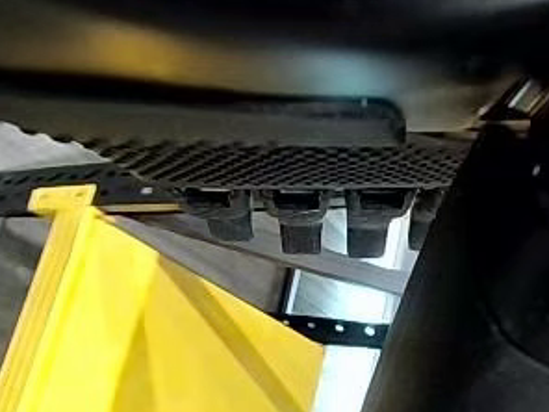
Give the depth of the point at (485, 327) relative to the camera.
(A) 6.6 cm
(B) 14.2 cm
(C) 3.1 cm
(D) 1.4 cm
(A) 6.6 cm

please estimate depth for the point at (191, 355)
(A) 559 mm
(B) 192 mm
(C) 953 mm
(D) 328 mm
(A) 559 mm

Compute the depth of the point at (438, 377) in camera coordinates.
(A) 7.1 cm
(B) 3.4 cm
(A) 7.1 cm

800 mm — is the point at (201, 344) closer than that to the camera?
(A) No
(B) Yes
(B) Yes

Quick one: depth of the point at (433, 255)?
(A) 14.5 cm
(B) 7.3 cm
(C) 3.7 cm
(B) 7.3 cm

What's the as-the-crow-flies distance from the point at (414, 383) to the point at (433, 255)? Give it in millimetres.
18 mm

